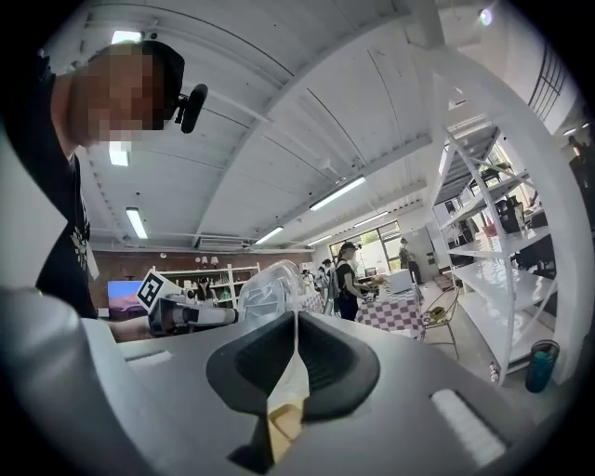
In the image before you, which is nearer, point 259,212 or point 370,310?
point 370,310

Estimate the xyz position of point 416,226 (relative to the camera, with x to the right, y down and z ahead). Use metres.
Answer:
(4.145, -0.571, 4.026)

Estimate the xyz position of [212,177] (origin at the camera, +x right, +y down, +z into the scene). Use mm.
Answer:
(-1278, -991, 1820)

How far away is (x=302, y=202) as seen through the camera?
3.166m

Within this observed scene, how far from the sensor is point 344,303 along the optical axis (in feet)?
5.199

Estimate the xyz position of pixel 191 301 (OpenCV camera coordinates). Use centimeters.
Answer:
(-20.4, 11.4, 22.1)

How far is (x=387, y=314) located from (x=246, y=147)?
238.7cm

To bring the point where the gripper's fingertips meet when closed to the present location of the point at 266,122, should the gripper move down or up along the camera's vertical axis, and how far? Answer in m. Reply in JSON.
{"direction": "up", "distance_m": 1.184}

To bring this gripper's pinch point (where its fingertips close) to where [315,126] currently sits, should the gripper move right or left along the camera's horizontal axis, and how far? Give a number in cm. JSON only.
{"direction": "right", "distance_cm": 23.4}

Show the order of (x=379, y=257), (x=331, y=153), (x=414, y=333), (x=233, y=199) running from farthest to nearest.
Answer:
(x=379, y=257), (x=233, y=199), (x=331, y=153), (x=414, y=333)

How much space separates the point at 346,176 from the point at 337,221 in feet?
6.845

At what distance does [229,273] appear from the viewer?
12.449 ft

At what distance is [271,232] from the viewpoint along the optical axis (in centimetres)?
364.0

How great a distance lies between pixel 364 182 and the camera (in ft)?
9.177

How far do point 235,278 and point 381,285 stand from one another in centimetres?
399.9

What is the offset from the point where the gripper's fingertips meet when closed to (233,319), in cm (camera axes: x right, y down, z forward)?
(-9.4, 6.9, 9.0)

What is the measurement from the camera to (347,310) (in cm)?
155.6

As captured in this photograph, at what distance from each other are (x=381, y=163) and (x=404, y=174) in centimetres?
118.3

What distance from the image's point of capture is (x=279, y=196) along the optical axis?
2.771 m

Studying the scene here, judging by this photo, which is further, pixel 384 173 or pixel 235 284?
pixel 235 284

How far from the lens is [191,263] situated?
11.707ft

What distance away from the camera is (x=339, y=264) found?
1737mm

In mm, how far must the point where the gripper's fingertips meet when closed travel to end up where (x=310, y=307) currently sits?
3089

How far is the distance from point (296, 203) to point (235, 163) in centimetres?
181.4

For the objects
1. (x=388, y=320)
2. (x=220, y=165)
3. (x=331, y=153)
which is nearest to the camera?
(x=388, y=320)

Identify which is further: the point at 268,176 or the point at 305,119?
the point at 268,176

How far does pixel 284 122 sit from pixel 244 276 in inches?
171.66
